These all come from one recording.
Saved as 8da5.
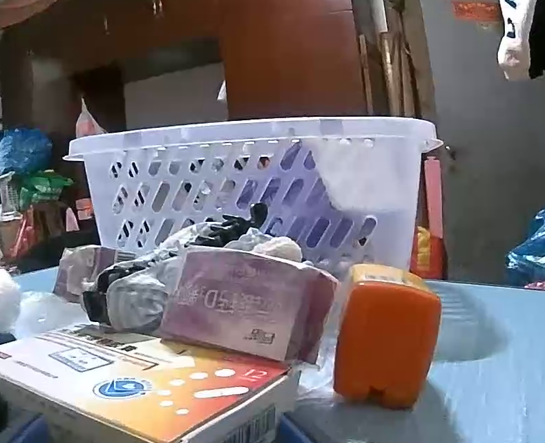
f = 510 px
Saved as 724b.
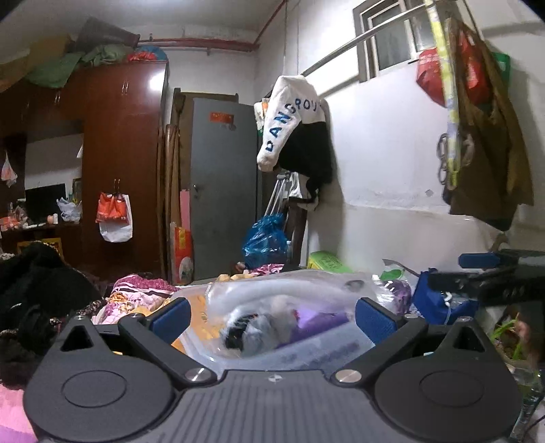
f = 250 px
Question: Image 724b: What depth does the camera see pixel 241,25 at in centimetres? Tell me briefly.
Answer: That's 218.9 cm.

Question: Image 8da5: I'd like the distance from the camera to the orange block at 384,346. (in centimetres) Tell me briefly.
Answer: I'd estimate 18.3 cm.

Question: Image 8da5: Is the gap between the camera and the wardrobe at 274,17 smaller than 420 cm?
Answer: yes

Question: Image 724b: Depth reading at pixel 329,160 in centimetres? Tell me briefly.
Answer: Roughly 141.9 cm.

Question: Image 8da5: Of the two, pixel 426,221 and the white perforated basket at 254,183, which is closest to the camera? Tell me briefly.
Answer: The white perforated basket at 254,183 sits closer.

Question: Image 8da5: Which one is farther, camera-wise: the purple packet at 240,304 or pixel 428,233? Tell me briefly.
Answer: I'd go with pixel 428,233.

